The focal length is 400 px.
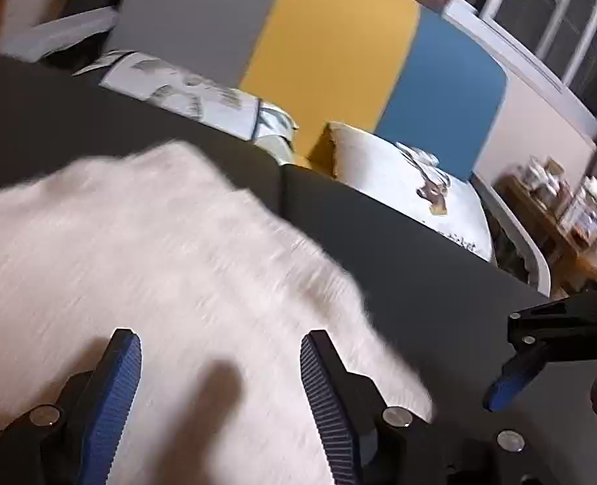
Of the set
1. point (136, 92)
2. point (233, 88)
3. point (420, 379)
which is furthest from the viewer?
point (233, 88)

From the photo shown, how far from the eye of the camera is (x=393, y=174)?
0.978 metres

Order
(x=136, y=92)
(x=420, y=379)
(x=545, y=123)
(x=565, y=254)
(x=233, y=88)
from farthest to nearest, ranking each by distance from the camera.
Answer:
(x=545, y=123), (x=565, y=254), (x=233, y=88), (x=136, y=92), (x=420, y=379)

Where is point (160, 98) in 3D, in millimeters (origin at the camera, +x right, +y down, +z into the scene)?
(-249, -268, 683)

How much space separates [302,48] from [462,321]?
86.4cm

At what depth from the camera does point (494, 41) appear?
1.336m

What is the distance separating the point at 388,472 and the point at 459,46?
1311mm

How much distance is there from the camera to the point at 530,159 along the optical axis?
4.889 feet

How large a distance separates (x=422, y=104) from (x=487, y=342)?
89.4 cm

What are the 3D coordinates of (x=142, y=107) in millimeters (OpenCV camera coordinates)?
(-180, -161, 433)

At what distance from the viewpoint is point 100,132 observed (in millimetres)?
350

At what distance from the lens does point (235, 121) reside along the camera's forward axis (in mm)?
771

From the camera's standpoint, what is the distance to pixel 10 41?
1.561 feet

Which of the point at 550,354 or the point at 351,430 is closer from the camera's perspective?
the point at 351,430

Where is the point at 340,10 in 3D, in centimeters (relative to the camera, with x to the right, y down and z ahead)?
(14.1, -63.3, 98.3)

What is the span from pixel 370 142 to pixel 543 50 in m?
1.103

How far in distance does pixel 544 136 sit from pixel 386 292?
1.586m

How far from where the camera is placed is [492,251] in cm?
105.5

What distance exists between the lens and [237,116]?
0.788 metres

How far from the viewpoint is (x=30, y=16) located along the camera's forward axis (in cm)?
97.1

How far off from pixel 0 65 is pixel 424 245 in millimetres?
591

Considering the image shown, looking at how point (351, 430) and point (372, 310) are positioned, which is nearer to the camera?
point (351, 430)

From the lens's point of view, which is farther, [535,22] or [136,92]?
[535,22]
